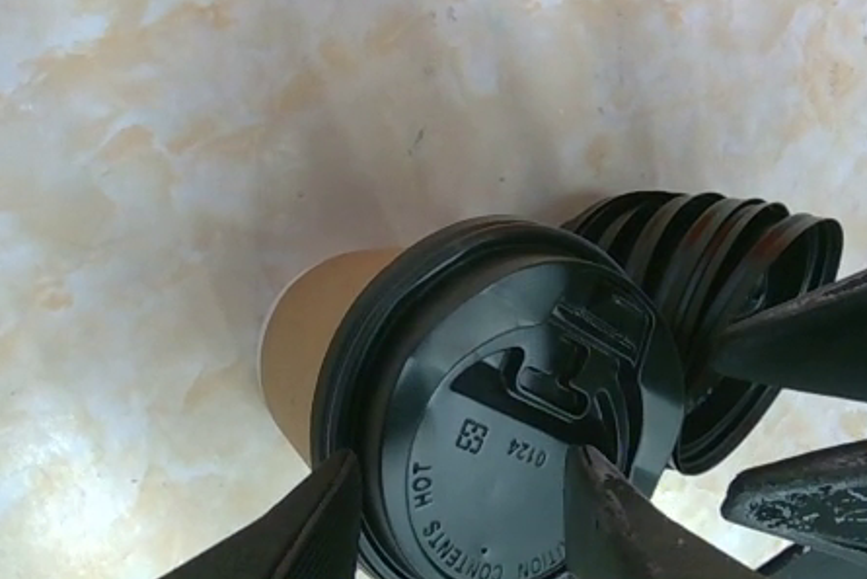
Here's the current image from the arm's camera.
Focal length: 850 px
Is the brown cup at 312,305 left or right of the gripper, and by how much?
About 0.040 metres left.
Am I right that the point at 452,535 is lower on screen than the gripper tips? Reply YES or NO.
YES.
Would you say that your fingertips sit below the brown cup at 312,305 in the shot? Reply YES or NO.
YES.
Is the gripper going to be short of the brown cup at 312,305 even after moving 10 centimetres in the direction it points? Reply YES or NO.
NO
